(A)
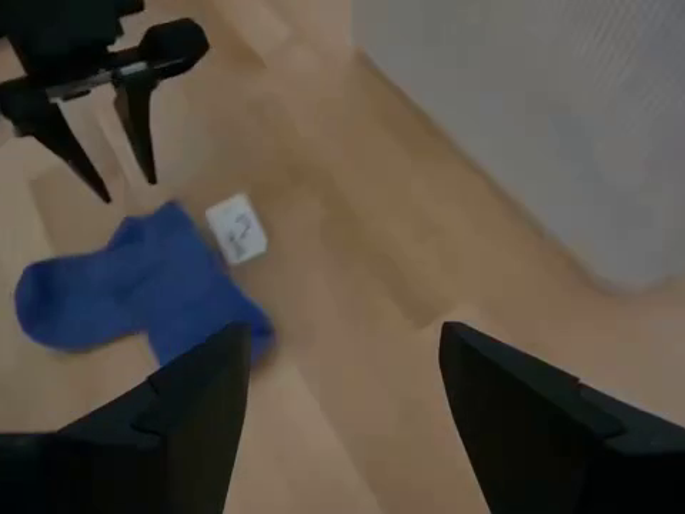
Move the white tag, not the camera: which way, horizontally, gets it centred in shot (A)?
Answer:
right
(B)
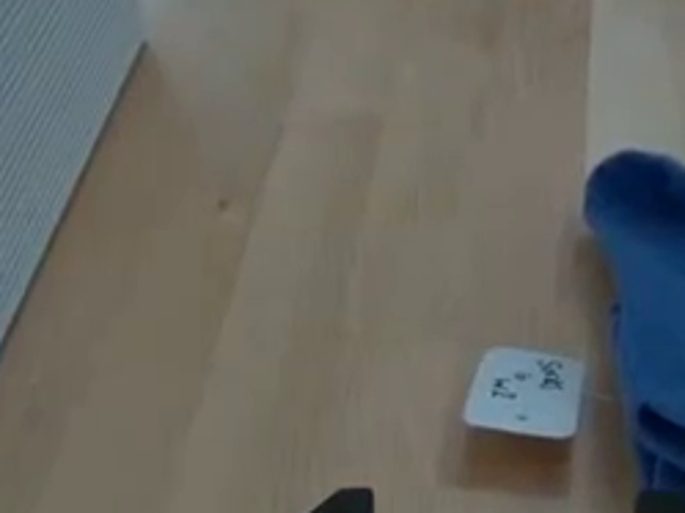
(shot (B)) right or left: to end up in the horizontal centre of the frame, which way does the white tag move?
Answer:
left
